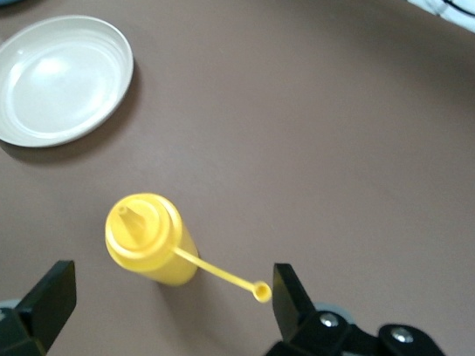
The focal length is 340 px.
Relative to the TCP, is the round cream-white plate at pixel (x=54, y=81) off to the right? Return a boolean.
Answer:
False
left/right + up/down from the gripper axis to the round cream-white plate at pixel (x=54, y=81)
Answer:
17.5 centimetres left and 11.4 centimetres up
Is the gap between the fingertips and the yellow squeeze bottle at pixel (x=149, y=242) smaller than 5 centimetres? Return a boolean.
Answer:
True
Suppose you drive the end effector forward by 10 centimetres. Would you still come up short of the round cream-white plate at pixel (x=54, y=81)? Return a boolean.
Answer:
True
